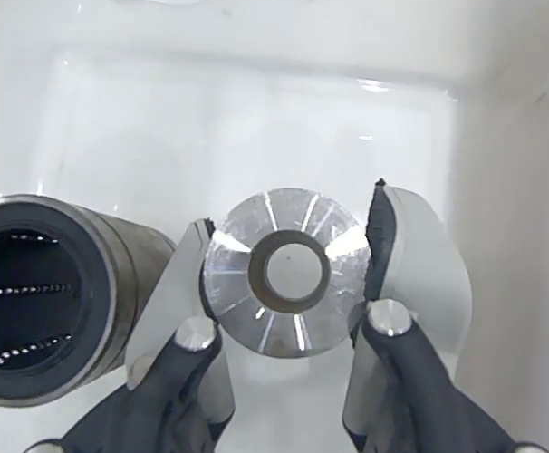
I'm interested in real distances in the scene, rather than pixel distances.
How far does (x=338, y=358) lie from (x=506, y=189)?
0.089 meters

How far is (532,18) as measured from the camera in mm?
120

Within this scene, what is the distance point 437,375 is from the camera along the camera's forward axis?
0.252ft

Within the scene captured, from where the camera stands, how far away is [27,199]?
0.111m

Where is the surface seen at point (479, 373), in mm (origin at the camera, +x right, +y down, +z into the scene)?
(68, 49, 139)

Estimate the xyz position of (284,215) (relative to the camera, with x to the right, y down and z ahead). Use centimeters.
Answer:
(0.2, -0.3, 11.1)

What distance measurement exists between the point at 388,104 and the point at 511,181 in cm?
6.3

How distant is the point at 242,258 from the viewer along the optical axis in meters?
0.110

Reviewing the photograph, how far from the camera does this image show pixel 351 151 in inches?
6.89

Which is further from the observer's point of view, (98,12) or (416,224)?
(98,12)

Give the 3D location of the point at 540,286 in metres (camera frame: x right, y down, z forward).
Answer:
(0.070, 0.016, 0.108)

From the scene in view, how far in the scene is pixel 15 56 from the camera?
0.188 m

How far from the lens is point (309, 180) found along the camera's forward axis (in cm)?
17.6

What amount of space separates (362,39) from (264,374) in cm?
13.3

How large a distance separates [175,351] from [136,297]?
33 millimetres

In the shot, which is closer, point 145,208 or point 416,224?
point 416,224

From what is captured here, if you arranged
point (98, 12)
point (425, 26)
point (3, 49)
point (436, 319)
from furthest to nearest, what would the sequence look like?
point (3, 49), point (98, 12), point (425, 26), point (436, 319)

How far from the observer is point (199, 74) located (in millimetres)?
183

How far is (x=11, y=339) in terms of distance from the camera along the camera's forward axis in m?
0.118

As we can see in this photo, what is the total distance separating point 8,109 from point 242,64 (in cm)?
10.0

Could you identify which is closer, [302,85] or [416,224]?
[416,224]

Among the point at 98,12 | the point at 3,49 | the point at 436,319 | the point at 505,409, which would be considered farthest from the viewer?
the point at 3,49

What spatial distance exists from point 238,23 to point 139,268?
0.312 feet
